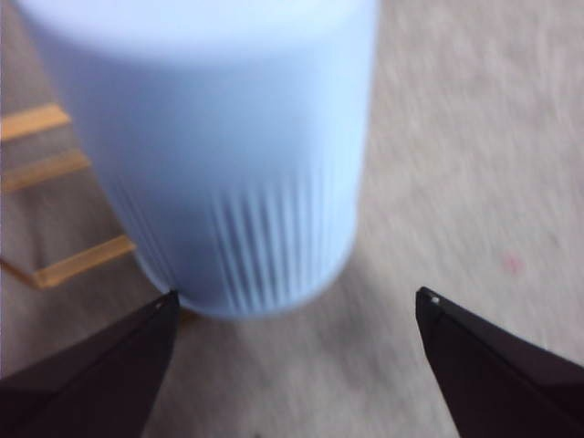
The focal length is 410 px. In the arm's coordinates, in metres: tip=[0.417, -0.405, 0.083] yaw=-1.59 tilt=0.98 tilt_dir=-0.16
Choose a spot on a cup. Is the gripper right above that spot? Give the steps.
Cup: at (229, 155)
Going straight down, the gripper lands at: (268, 361)
Error right in the image ≈ -0.026 m
Error up in the image ≈ 0.011 m
Image right, in the arm's axes = (cos(yaw), sin(yaw)) = (cos(-1.59), sin(-1.59)) = (-0.019, -1.000)
Image up, in the arm's axes = (-sin(yaw), cos(yaw)) = (1.000, -0.019)
Move = error right * image right + error up * image up = -0.026 * (-0.019, -1.000) + 0.011 * (1.000, -0.019) = (0.011, 0.026) m
Target = tip + move = (0.417, -0.405) + (0.011, 0.026) = (0.428, -0.379) m
Length of the move = sqrt(0.011^2 + 0.026^2) = 0.028 m
Lined up (within 0.02 m)? 0.028 >= 0.02, so no
